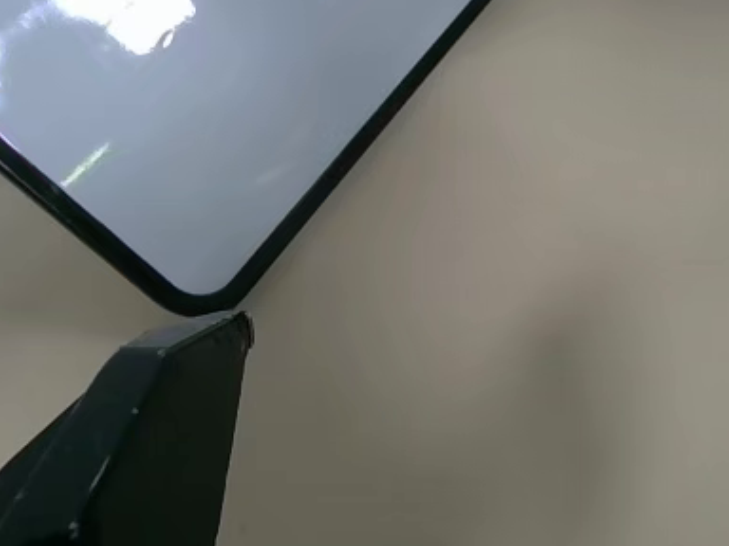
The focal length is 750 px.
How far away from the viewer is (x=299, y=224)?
17.0 cm

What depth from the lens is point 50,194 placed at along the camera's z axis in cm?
14.3

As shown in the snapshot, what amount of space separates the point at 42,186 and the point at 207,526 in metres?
0.083

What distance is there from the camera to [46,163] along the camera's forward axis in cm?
14.4

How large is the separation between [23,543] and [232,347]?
0.146 feet

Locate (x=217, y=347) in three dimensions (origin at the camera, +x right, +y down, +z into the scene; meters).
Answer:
(-0.018, 0.009, 0.094)

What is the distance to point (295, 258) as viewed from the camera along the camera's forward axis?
0.176m

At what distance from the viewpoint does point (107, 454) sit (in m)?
0.065

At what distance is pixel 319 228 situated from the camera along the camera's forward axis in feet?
0.596

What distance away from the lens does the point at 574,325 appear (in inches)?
6.38

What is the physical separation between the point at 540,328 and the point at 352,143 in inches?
2.50

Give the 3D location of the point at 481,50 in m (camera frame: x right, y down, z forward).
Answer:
(0.033, -0.063, 0.210)

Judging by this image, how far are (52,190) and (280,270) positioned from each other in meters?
0.051

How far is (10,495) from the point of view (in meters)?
0.064

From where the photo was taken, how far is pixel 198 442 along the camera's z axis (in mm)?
84

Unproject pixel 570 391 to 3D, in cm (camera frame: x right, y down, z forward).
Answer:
(4.3, 2.5, 15.2)
